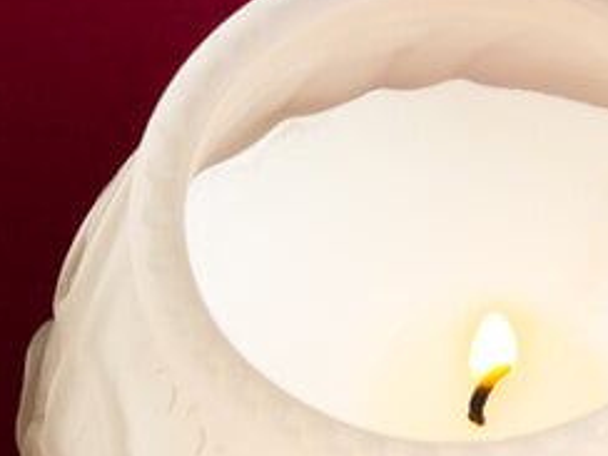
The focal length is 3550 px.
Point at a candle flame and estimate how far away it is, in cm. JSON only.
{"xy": [489, 362], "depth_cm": 39.0}
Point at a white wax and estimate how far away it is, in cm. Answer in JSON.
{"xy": [454, 250], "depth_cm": 40.2}
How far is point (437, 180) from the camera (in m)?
0.397
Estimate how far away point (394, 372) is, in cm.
39.6
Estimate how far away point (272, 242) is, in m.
0.390
